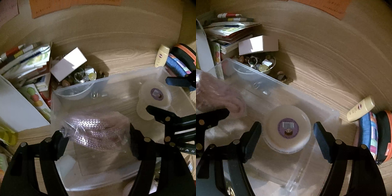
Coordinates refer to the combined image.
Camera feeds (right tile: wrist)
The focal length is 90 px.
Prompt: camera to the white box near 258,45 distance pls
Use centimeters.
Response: 15.1 cm.

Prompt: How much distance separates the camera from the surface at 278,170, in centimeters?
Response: 12.9 cm.

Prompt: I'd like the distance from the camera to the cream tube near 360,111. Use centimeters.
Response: 20.6 cm.

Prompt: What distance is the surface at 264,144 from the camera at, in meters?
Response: 0.151 m.

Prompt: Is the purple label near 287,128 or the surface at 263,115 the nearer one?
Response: The purple label near 287,128.

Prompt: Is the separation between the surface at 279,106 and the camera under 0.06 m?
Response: No.

